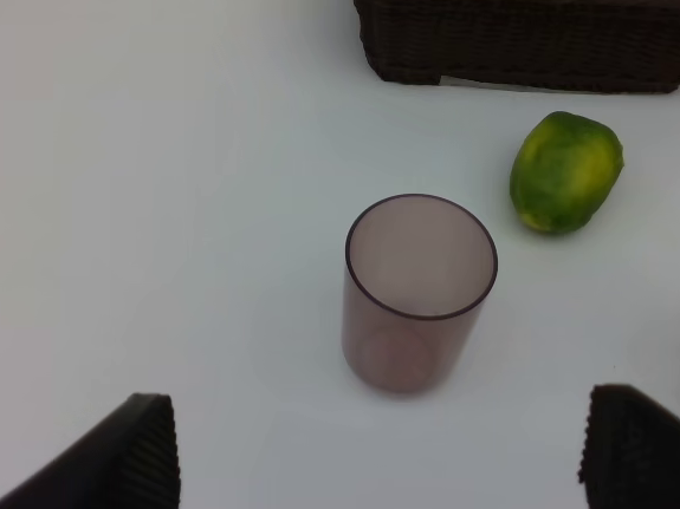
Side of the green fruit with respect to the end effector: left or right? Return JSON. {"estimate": "right"}
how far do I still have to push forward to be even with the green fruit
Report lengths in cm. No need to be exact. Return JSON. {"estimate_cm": 31}
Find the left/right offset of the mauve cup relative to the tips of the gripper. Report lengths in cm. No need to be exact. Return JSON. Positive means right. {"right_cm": 3}
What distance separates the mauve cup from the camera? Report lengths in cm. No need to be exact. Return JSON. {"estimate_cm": 39}
